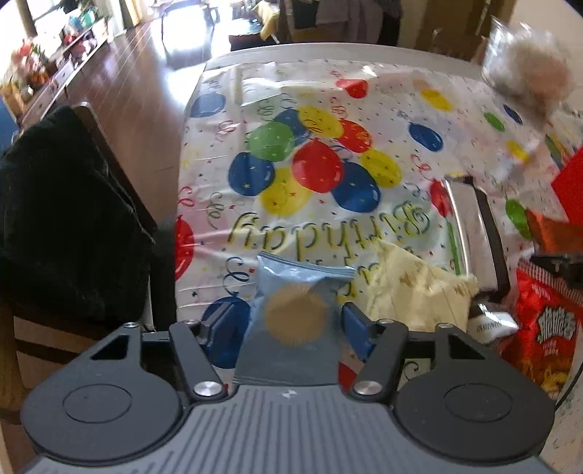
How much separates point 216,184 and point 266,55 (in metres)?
0.263

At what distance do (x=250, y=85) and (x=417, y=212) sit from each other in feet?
0.765

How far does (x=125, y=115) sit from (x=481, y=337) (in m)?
2.123

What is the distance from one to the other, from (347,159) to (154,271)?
0.417m

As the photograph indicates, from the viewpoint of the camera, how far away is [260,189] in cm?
21.0

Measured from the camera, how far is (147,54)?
2.077m

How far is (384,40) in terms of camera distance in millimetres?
1413

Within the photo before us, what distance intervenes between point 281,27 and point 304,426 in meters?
1.997

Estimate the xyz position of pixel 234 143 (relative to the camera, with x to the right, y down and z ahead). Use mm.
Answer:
(-50, -91, 235)

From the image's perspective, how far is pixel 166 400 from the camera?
0.171 feet

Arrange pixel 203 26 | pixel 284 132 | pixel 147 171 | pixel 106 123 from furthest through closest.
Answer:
1. pixel 203 26
2. pixel 106 123
3. pixel 147 171
4. pixel 284 132

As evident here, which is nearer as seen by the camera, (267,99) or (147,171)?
(267,99)

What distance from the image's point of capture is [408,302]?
0.136m

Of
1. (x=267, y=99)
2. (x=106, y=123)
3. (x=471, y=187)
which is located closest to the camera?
(x=471, y=187)

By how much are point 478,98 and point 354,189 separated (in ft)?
1.122

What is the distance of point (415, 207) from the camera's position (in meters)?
0.205

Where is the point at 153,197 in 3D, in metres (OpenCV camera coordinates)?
(-0.649, -0.222, 1.187)

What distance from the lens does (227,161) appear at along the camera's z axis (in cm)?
22.4

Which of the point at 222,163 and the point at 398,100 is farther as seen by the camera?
the point at 398,100

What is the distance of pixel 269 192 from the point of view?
0.208 metres

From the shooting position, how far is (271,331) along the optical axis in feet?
0.446

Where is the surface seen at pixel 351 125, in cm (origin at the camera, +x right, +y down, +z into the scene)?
(6.2, -11.7, 25.1)

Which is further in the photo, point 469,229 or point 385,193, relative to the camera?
point 385,193
